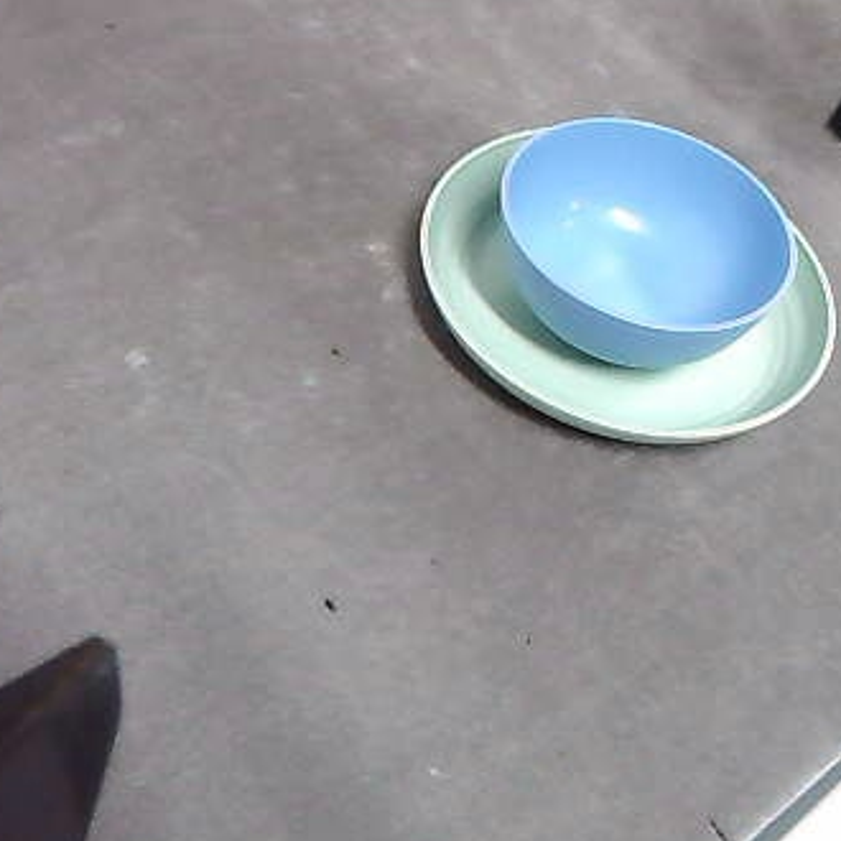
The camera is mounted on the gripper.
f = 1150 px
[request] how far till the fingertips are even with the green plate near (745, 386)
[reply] Close to 39.6 centimetres.
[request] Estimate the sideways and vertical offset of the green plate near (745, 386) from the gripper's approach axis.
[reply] Move the gripper 8.8 centimetres right and 11.6 centimetres down.
